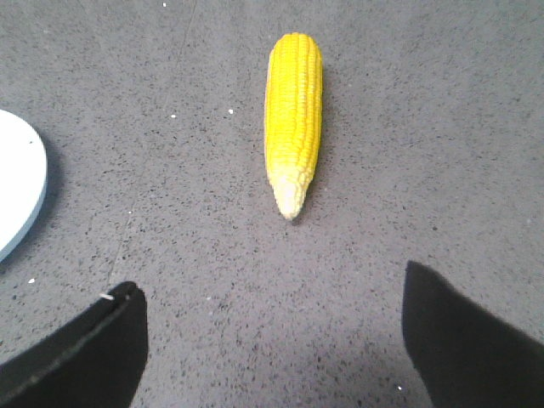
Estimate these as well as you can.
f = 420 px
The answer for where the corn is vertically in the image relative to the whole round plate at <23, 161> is up.
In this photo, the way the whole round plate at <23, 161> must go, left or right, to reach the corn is right.
